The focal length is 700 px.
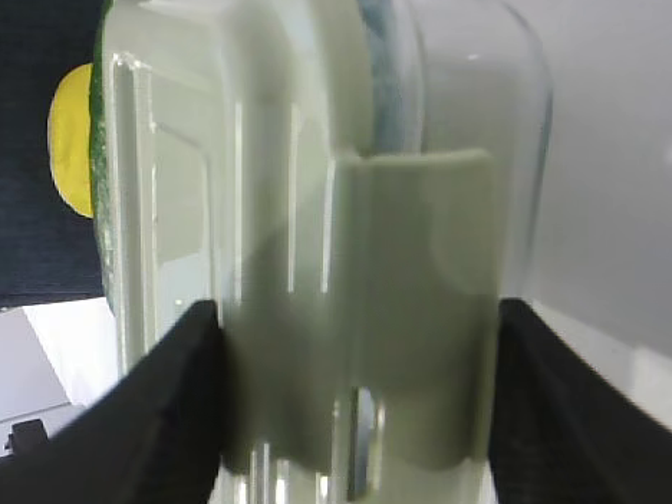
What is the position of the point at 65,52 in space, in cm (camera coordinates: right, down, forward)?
(-12.3, -9.1, 32.2)

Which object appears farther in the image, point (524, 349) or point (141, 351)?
point (141, 351)

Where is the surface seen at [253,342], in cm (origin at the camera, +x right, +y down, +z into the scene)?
(-1.2, 1.3, 10.7)

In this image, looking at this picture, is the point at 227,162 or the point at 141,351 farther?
the point at 141,351

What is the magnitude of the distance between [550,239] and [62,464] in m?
0.090

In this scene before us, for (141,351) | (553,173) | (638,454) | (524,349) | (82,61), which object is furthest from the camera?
(82,61)

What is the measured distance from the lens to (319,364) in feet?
0.320

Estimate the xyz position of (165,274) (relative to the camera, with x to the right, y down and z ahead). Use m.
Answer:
(-0.034, 0.005, 0.145)

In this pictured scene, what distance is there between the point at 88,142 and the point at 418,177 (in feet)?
0.744

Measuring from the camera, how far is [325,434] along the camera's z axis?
100 mm

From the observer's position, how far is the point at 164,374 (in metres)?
0.096

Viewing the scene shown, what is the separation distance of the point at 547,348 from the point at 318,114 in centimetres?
4.6

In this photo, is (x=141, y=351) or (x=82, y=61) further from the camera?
(x=82, y=61)

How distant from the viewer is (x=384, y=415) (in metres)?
0.098

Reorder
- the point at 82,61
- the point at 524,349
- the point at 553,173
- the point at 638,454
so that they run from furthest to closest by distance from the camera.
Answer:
the point at 82,61, the point at 553,173, the point at 524,349, the point at 638,454

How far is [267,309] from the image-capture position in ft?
0.337

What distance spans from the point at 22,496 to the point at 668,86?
0.100m

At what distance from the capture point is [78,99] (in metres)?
0.287

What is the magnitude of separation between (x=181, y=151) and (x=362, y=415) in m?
0.058

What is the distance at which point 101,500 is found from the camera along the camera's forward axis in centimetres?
7.0

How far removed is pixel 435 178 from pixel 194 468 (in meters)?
0.051

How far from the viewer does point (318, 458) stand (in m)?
0.103

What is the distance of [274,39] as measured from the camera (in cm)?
9.2
